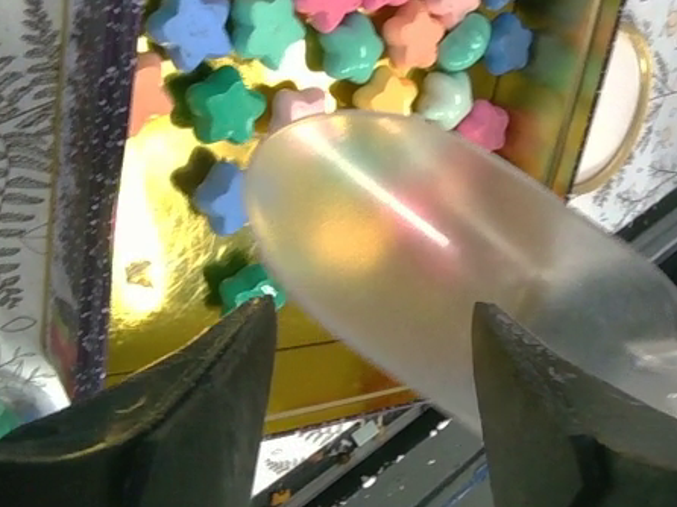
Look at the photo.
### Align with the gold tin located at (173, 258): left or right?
left

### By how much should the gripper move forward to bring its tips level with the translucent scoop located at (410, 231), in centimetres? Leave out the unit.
2.2

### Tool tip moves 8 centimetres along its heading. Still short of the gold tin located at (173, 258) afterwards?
no

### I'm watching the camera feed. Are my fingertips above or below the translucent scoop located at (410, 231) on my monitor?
below

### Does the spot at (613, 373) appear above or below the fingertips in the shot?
below

